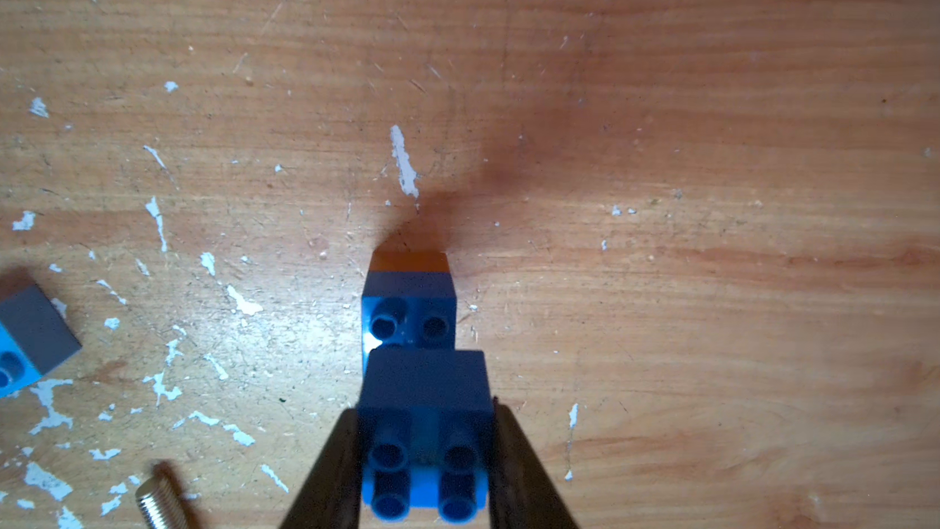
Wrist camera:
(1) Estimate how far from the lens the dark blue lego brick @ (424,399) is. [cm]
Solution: 8.4 cm
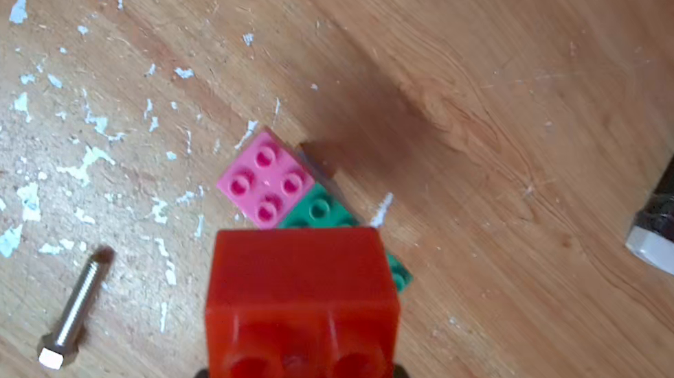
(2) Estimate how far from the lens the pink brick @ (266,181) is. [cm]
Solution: 20.3 cm
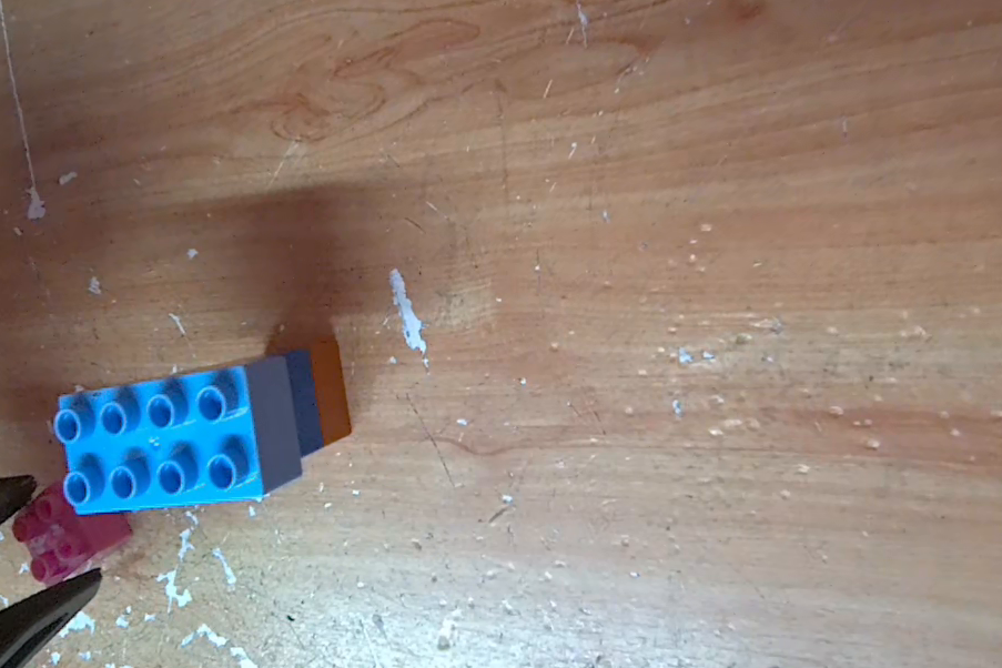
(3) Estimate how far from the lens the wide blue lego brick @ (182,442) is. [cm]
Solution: 19.5 cm
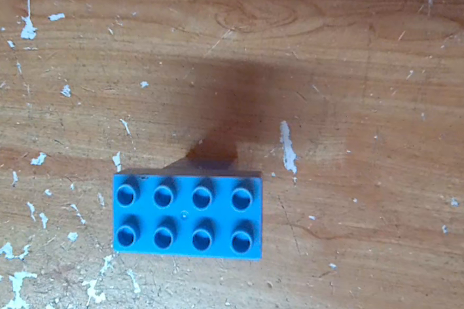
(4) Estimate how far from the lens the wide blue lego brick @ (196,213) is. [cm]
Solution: 18.3 cm
